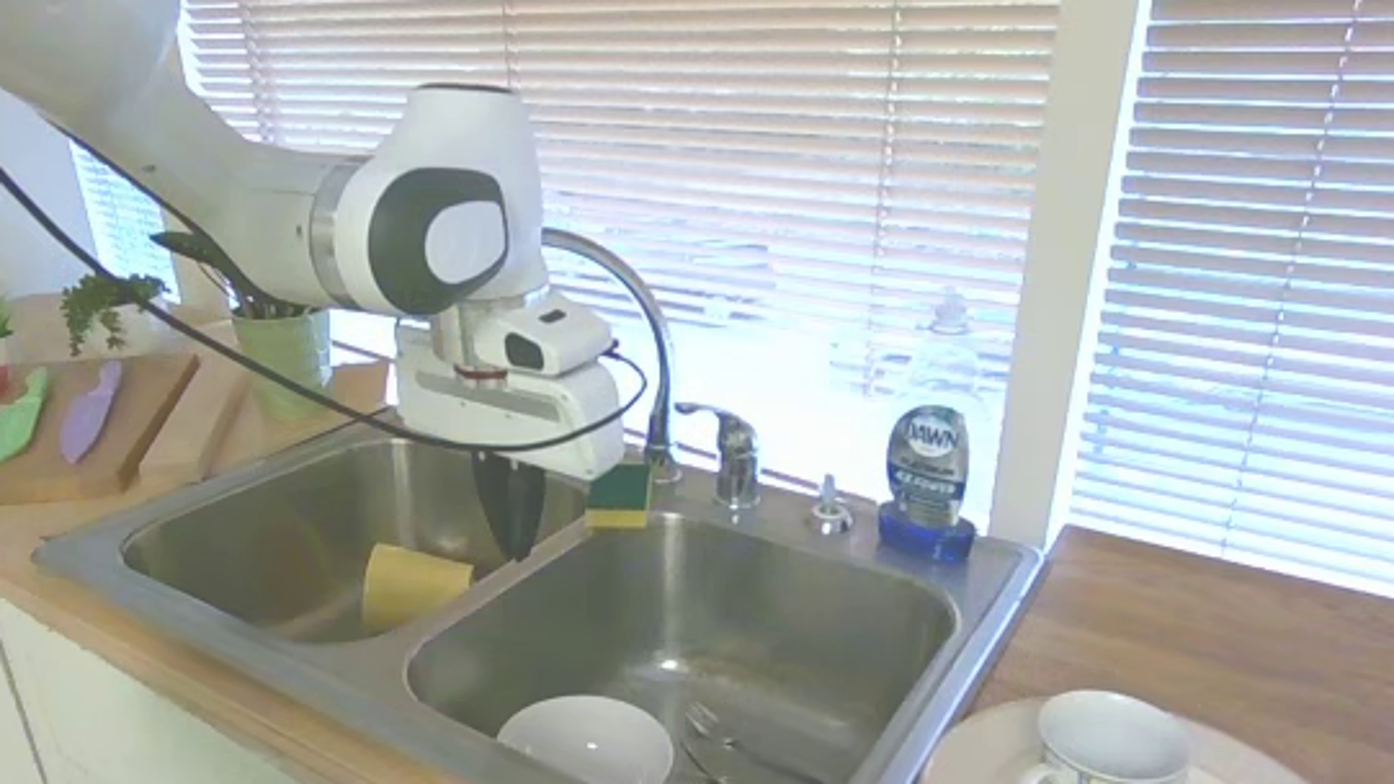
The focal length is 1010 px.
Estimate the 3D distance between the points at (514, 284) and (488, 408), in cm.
10.1
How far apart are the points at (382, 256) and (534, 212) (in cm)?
13.4
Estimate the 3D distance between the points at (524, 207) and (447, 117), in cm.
7.4
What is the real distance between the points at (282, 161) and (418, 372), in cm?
19.5
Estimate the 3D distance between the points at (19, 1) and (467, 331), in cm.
33.0
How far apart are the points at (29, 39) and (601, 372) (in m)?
0.377
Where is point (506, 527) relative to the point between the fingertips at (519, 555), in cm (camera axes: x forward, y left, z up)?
-1.1, 0.9, 2.3
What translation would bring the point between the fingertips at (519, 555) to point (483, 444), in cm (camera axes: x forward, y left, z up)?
-5.5, 2.1, 8.5
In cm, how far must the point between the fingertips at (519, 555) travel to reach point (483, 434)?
11.3
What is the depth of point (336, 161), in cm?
59.6
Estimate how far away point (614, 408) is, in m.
0.691
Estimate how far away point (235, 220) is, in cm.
60.5
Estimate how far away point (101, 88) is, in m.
0.423
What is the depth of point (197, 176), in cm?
57.6
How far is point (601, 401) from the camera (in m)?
0.680
